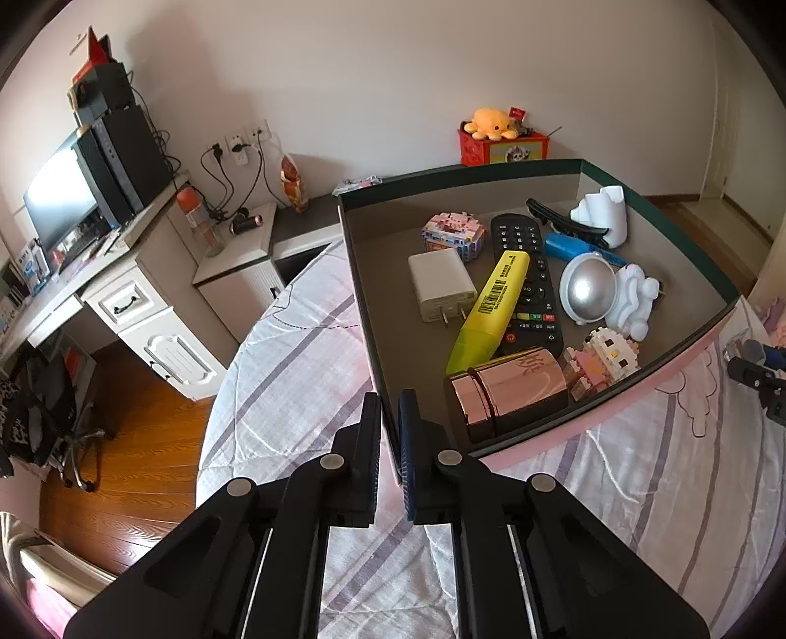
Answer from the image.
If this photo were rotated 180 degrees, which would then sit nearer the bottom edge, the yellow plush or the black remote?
The yellow plush.
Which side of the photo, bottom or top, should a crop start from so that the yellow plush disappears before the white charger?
Top.
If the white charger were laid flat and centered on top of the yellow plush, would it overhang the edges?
No.
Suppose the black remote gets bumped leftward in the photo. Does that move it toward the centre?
Yes.
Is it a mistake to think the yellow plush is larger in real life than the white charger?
No.
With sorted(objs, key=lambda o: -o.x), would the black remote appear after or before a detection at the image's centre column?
Before.
